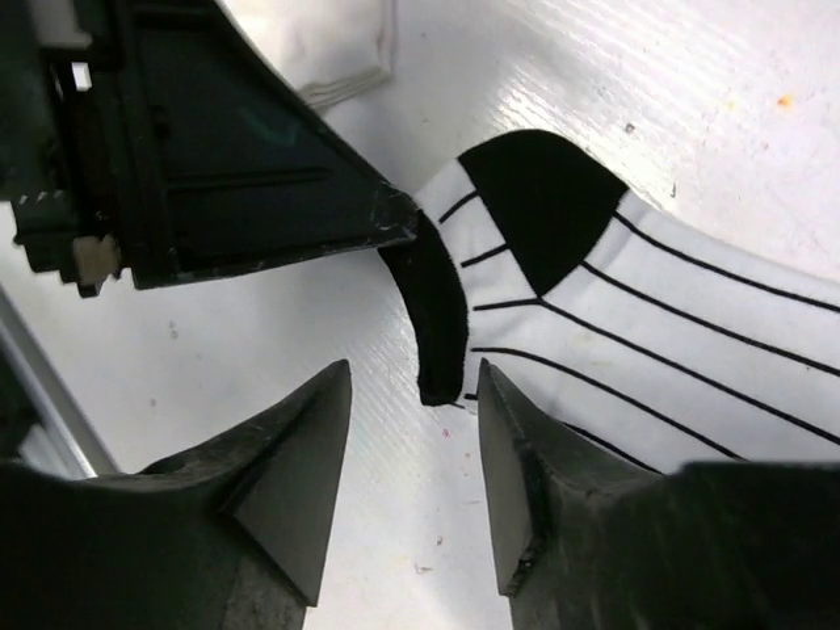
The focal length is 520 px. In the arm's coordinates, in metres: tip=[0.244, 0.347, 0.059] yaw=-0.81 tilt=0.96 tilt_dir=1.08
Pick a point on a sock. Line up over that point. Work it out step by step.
Sock: pixel (675, 347)
Going straight down, the gripper lands at: (468, 364)
Error right in the image ≈ 0.069 m
Error up in the image ≈ 0.007 m
Image right, in the arm's axes = (cos(yaw), sin(yaw)) = (cos(-0.81), sin(-0.81)) = (0.689, -0.724)
Image up, in the arm's axes = (-sin(yaw), cos(yaw)) = (0.724, 0.689)
Move = error right * image right + error up * image up = 0.069 * (0.689, -0.724) + 0.007 * (0.724, 0.689) = (0.053, -0.045) m
Goal = tip + move = (0.244, 0.347) + (0.053, -0.045) = (0.297, 0.302) m
Length of the move = sqrt(0.053^2 + (-0.045)^2) = 0.070 m
Lined up before moving (within 0.02 m)? 0.070 >= 0.02, so no
